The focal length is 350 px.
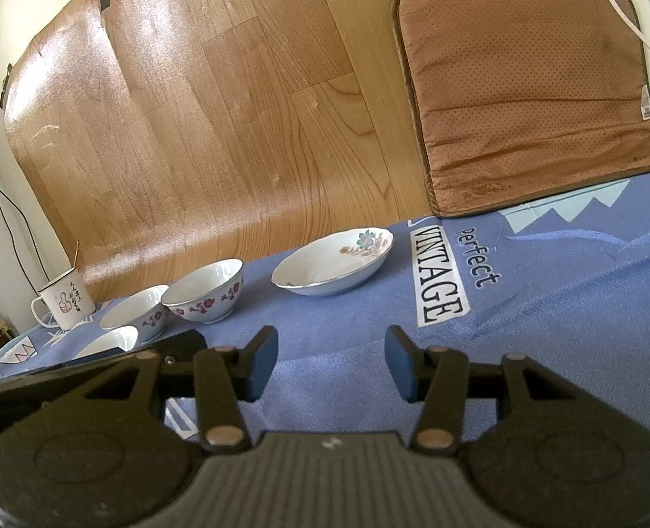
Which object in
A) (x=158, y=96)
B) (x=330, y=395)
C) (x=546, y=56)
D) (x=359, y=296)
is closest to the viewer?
(x=330, y=395)

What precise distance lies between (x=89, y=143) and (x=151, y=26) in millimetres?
227

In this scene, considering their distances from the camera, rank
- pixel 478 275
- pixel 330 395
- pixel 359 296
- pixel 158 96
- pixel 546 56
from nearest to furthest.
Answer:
pixel 330 395 → pixel 478 275 → pixel 359 296 → pixel 546 56 → pixel 158 96

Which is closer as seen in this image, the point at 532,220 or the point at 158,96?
the point at 532,220

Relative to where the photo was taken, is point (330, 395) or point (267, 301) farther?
point (267, 301)

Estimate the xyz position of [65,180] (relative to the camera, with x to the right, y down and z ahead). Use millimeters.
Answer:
(-486, -150, 522)

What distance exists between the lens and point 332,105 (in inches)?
16.36

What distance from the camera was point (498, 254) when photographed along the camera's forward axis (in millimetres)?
249

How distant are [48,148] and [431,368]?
0.72 meters

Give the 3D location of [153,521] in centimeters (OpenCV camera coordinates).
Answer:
(-2.4, 3.7, 3.6)

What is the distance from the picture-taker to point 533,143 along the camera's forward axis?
1.199 ft

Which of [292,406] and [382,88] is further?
[382,88]

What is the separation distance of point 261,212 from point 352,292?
0.26 metres

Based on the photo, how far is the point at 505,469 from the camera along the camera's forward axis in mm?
46

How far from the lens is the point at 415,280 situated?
0.870 ft

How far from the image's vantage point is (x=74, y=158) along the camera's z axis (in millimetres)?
498

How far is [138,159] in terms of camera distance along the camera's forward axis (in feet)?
1.60

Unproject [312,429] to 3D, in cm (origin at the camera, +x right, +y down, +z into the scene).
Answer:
(-0.7, 8.5, 16.8)

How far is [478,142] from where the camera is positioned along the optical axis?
38.3 cm

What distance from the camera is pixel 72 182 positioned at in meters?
0.52

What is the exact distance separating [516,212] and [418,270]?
0.401ft

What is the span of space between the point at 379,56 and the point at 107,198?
1.619 ft

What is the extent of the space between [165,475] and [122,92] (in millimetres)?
569
